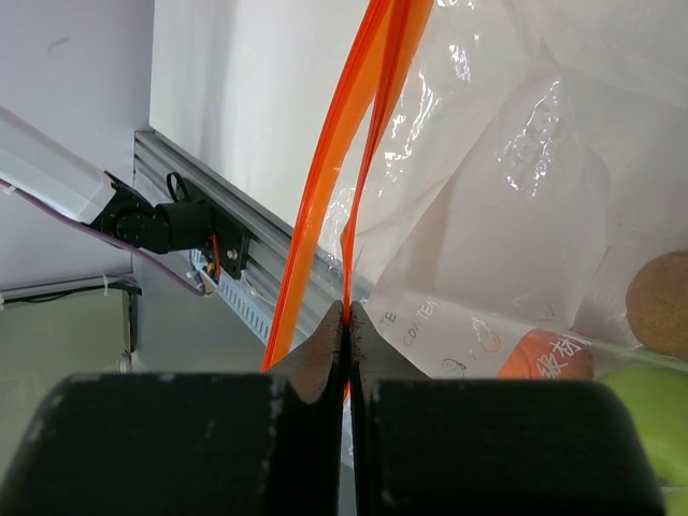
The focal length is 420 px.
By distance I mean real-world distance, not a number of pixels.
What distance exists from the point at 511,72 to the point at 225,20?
402 mm

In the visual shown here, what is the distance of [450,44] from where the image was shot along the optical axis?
0.288m

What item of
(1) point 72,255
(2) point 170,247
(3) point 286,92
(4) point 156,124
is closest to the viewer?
(3) point 286,92

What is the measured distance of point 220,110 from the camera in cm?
54.4

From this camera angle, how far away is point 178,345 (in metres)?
0.785

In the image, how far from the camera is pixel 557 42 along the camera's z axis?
0.808ft

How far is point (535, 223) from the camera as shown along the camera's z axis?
0.272 meters

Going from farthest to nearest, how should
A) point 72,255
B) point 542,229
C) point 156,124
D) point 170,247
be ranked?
point 72,255 > point 156,124 > point 170,247 > point 542,229

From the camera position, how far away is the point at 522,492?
3.4cm

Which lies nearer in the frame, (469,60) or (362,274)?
(469,60)

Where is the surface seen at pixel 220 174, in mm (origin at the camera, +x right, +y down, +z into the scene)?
(-194, -119, 567)

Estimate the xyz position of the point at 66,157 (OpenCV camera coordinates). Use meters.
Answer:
(-0.294, -0.103, 0.403)

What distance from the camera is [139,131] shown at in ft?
2.378

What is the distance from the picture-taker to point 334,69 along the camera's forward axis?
1.239 ft

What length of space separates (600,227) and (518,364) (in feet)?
0.340

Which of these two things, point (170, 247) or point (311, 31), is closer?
point (311, 31)

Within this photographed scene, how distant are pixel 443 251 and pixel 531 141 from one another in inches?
3.93

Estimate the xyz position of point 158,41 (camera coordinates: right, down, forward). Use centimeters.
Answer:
(-33.6, -36.3, 67.3)

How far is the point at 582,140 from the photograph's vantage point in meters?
0.241

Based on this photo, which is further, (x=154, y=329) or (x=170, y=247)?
(x=154, y=329)

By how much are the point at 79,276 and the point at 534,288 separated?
3.130 ft

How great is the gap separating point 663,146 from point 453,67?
14.1cm

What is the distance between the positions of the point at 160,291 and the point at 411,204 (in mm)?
680
